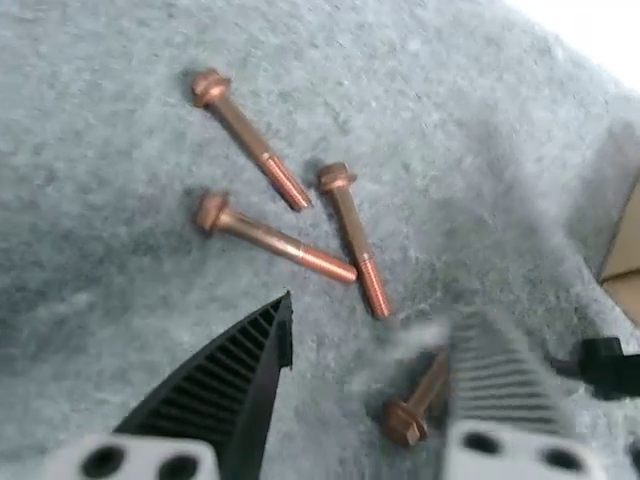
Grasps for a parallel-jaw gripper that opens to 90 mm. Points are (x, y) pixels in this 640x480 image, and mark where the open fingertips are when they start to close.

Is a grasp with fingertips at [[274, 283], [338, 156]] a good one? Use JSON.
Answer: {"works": true}

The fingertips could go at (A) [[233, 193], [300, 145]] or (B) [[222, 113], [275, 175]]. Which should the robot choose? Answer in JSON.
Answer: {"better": "A", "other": "too_narrow"}

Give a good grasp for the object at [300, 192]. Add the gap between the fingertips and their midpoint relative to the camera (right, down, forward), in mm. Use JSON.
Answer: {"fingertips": [[227, 165], [275, 130]], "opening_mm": 33, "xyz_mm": [-32, -43, 209]}

